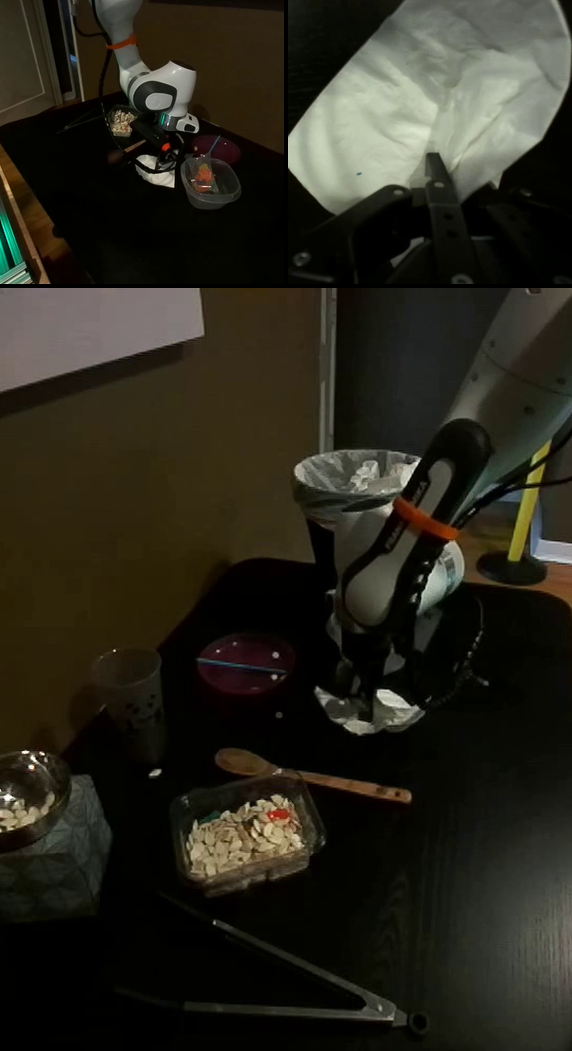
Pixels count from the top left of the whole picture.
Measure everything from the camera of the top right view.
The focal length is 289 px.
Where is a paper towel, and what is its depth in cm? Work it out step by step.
Pixel: (369, 114)
Endpoints: (372, 36), (506, 169)
Apparent size = √((506 - 372)² + (169 - 36)²) = 189 px
True size ≈ 9.5 cm
Depth = focal length · true size / apparent size = 289 · 9.5 / 189 = 14.5 cm
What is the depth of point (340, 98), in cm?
15.8
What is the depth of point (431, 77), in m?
0.15
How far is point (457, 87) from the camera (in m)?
0.15
